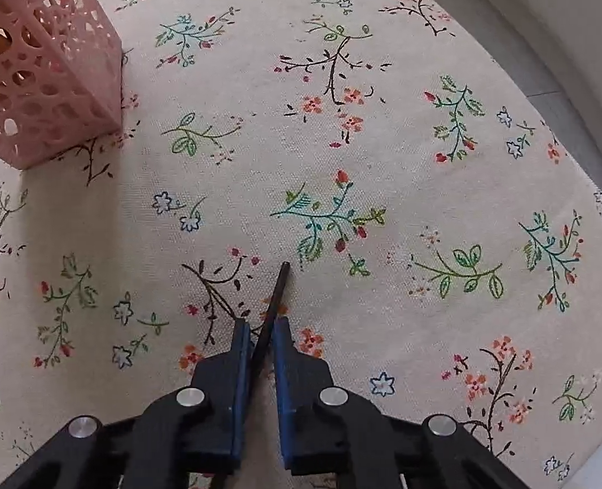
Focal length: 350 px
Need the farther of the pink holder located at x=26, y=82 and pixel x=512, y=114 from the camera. pixel x=512, y=114
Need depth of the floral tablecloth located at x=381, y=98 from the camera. 14.8 centimeters
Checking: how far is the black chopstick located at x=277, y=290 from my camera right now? 12.5 centimeters
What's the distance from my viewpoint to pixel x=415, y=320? 12.4 centimeters
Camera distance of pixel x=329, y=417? 7.4 centimeters
